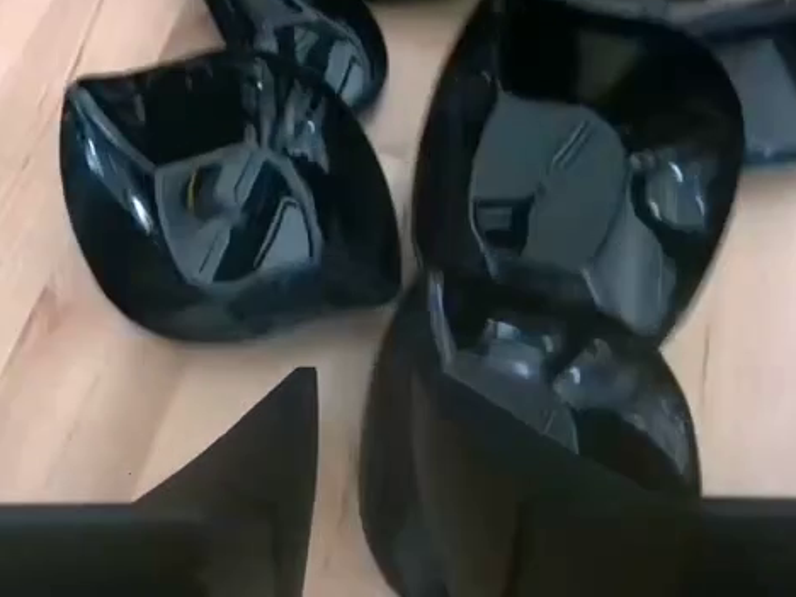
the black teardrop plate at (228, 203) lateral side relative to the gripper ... left
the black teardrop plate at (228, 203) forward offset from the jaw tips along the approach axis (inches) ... 1.9
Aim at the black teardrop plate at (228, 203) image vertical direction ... up
